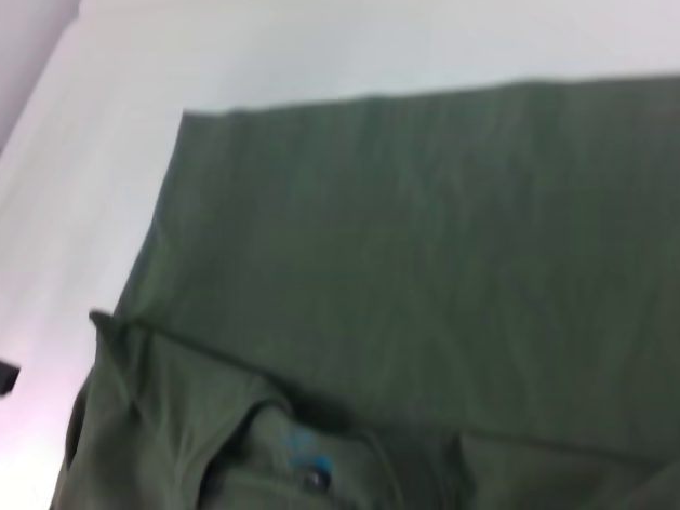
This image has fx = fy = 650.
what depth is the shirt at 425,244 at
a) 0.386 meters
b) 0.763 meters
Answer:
a
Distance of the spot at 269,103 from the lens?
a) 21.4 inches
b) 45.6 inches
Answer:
a
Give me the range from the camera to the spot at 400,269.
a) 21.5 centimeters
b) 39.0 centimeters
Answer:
b
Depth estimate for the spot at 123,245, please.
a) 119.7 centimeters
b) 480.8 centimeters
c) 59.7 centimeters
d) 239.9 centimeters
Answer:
c
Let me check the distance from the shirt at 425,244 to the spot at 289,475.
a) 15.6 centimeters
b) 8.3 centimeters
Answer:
a
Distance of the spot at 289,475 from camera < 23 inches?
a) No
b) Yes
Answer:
b
